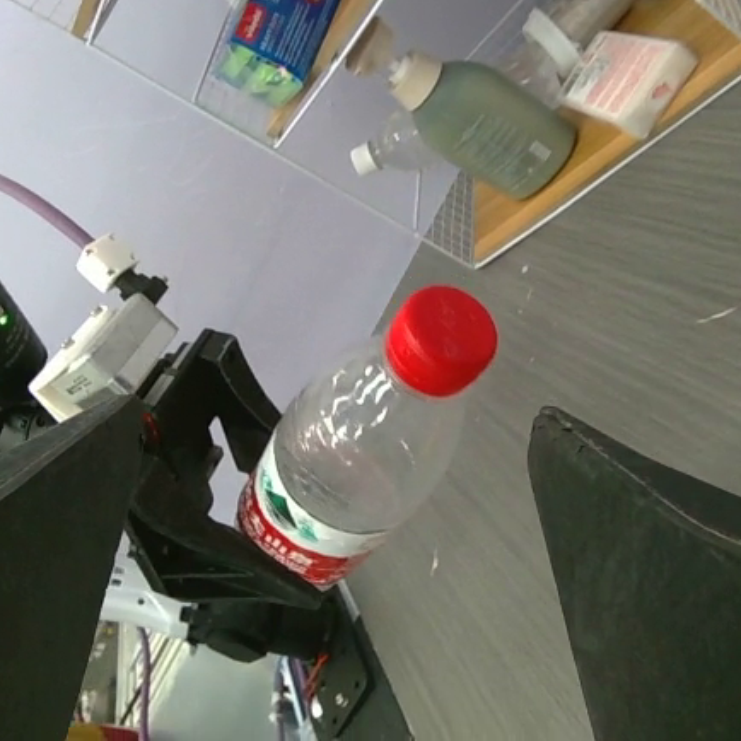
tcp to the red cap along the approach axis, how far
In mm, please. Answer in JSON.
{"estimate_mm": 40}
Does the label at column 313, row 548 appear on the left or right relative to the tool tip? Answer in JSON.
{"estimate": "left"}
Is the red cap left or right of the gripper, and by how much? In mm, please. Answer in JSON. Count right as positive.
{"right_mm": 30}
If the gripper moves 10 millimeters in the direction it points, is it still short of the label at column 313, row 548, or not? Answer in JSON.
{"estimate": true}
How far is the bottle at column 359, row 451 from where the fingertips are? In mm, please. Answer in JSON.
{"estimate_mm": 89}
